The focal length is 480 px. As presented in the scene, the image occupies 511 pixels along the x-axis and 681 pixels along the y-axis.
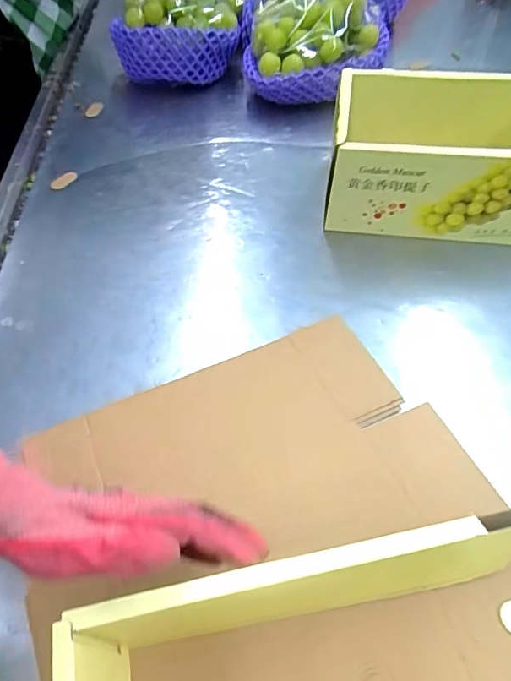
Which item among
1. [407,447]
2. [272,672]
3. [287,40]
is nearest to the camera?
[272,672]

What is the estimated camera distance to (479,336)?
47.8 centimetres

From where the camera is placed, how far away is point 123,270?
535mm

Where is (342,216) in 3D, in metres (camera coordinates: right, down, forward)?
(0.094, -0.137, 0.549)

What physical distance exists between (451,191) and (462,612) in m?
0.378

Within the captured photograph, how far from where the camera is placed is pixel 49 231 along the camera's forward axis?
1.916 feet

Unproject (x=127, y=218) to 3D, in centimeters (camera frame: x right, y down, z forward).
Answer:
(-16.4, -15.5, 60.2)

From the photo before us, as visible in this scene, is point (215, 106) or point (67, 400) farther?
point (215, 106)

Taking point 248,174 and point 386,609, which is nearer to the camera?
point 386,609

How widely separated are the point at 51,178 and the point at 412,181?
1.520 ft

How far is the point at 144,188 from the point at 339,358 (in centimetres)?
35.9

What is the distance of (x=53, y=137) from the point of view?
0.691 m

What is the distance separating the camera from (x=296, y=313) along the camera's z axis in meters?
0.497

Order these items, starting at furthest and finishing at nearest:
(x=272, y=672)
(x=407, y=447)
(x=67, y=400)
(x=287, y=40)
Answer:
(x=287, y=40), (x=67, y=400), (x=407, y=447), (x=272, y=672)

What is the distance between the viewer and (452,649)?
12.40 inches

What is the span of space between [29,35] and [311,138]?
547mm

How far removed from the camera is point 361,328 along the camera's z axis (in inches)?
19.23

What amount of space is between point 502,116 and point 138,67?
0.502 m

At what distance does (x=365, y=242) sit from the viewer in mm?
563

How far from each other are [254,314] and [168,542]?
30.3 cm

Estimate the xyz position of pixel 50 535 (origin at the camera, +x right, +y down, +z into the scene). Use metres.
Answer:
(-0.100, 0.094, 0.221)

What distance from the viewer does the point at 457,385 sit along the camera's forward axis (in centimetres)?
44.5

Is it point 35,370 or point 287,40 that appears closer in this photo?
point 35,370
